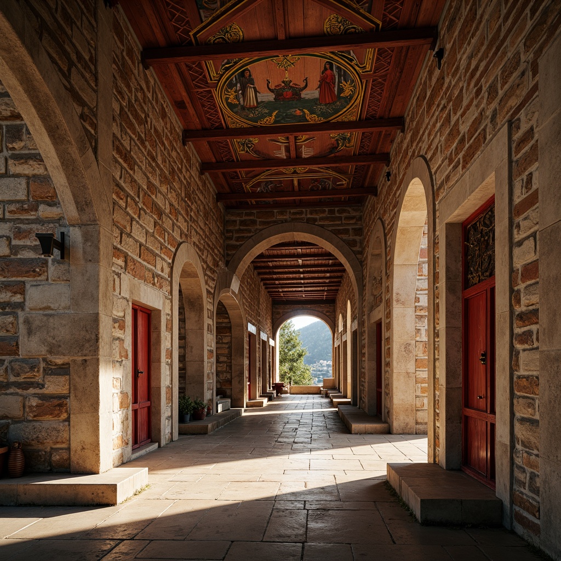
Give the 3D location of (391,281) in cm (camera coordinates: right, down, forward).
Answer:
(145, 2, 721)

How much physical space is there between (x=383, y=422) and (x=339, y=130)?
3.89 metres

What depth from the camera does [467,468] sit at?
405 cm

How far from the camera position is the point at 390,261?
7.23 meters

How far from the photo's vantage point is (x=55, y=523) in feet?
10.4

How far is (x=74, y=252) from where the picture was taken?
3.95 metres

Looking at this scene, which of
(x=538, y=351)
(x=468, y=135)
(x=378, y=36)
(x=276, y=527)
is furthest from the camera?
(x=378, y=36)

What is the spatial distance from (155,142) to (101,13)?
1667mm

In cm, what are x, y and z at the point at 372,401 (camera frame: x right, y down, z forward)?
(147, 195, 887)

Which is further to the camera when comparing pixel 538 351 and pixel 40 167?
pixel 40 167

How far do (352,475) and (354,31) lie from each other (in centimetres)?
383

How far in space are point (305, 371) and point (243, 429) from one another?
27.1 meters

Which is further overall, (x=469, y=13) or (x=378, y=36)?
(x=378, y=36)

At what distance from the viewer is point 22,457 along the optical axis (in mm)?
3709

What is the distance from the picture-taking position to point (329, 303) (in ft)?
74.9

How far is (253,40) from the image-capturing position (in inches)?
195

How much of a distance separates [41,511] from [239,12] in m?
3.92

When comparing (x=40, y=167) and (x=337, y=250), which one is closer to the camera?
(x=40, y=167)

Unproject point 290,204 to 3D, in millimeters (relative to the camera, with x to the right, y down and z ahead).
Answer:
(172, -1363, 9930)

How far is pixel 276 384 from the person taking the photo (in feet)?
64.3

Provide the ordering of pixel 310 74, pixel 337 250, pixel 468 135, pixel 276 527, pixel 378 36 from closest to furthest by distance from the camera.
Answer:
pixel 276 527 → pixel 468 135 → pixel 378 36 → pixel 310 74 → pixel 337 250

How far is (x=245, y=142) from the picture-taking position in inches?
295

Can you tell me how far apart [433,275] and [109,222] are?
2.69 m
